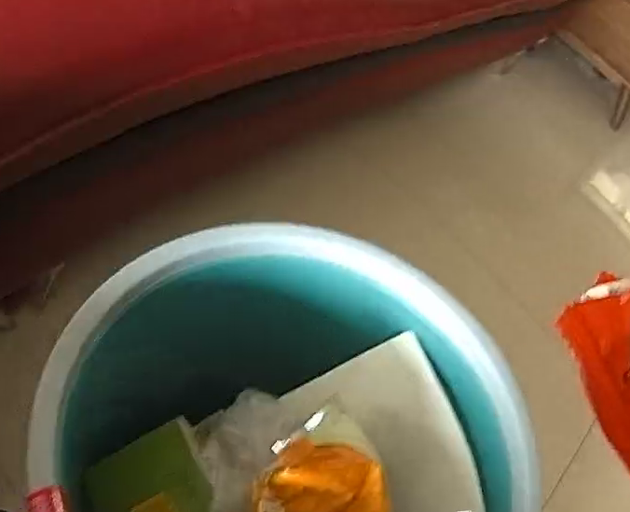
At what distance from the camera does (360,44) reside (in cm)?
66.7

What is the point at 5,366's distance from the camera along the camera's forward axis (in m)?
0.614

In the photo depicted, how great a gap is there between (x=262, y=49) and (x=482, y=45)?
687 mm

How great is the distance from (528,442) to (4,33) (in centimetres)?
44.5

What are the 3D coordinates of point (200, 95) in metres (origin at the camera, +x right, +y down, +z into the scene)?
(-0.104, -0.157, 0.533)

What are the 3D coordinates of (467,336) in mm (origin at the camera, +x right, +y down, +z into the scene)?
(81, 39, 292)

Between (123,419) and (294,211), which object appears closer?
(123,419)

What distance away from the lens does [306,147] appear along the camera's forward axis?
1009mm

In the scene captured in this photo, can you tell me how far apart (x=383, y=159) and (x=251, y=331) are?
2.588 feet

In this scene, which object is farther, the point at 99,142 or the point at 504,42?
the point at 504,42

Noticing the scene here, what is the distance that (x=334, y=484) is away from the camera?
0.215 m

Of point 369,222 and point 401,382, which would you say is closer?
point 401,382

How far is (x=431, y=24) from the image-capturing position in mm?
767

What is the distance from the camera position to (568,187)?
1.260 metres

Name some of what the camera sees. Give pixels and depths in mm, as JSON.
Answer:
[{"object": "bin", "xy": [510, 407], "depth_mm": 273}, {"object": "white sheet", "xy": [417, 416], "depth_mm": 293}]

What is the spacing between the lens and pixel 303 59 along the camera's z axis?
0.610 metres

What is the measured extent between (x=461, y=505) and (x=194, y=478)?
0.135 meters

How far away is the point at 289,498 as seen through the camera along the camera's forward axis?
218 millimetres
